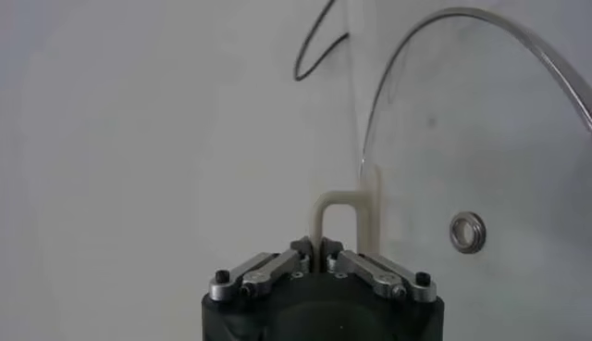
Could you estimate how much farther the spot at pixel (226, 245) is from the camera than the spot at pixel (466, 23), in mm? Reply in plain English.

The depth of the spot at pixel (226, 245) exceeds that of the spot at pixel (466, 23) by 303 mm.

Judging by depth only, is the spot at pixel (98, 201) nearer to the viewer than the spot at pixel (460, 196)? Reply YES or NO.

NO.

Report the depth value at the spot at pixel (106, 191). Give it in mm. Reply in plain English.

The camera's distance to the spot at pixel (106, 191) comes out to 549 mm.

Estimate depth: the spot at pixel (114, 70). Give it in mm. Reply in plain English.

From the viewpoint of this photo, the spot at pixel (114, 70) is 543 mm away.

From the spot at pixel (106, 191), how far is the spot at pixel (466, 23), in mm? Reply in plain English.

A straight line from the spot at pixel (106, 191) to the spot at pixel (466, 23) would be 592 mm long.

